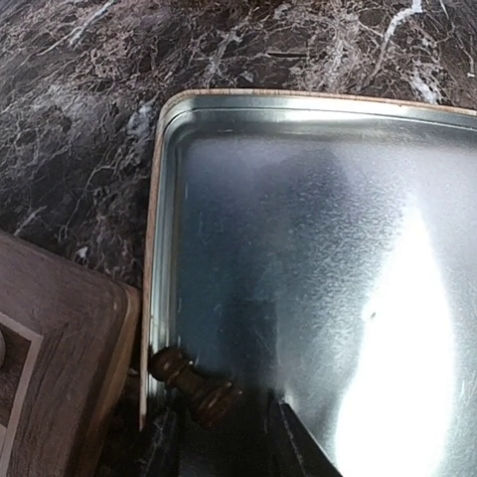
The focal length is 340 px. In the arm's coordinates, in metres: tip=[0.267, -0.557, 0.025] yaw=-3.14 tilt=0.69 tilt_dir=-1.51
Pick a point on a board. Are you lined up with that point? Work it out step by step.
Board: pixel (66, 320)
Going straight down, the gripper lands at: (223, 420)
Offset right in the image ≈ -0.041 m
Offset up in the image ≈ 0.030 m
Image right, in the arm's axes = (cos(yaw), sin(yaw)) = (cos(-3.14), sin(-3.14)) = (-1.000, -0.002)
Image up, in the arm's axes = (-sin(yaw), cos(yaw)) = (0.002, -1.000)
Move = offset right * image right + offset up * image up = -0.041 * (-1.000, -0.002) + 0.030 * (0.002, -1.000) = (0.041, -0.030) m
Target = tip + move = (0.267, -0.557) + (0.041, -0.030) = (0.308, -0.587) m
Distance to move = sqrt(0.041^2 + (-0.030)^2) = 0.051 m
Lined up (within 0.02 m)? 0.051 >= 0.02, so no
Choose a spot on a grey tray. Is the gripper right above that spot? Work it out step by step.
Grey tray: pixel (344, 250)
Going straight down, the gripper lands at: (223, 420)
Offset right in the image ≈ 0.040 m
Offset up in the image ≈ 0.052 m
Image right, in the arm's axes = (cos(yaw), sin(yaw)) = (cos(-3.14), sin(-3.14)) = (-1.000, -0.002)
Image up, in the arm's axes = (-sin(yaw), cos(yaw)) = (0.002, -1.000)
Move = offset right * image right + offset up * image up = 0.040 * (-1.000, -0.002) + 0.052 * (0.002, -1.000) = (-0.040, -0.052) m
Target = tip + move = (0.267, -0.557) + (-0.040, -0.052) = (0.227, -0.609) m
Distance to move = sqrt((-0.040)^2 + (-0.052)^2) = 0.066 m
Lined up (within 0.02 m)? 0.066 >= 0.02, so no
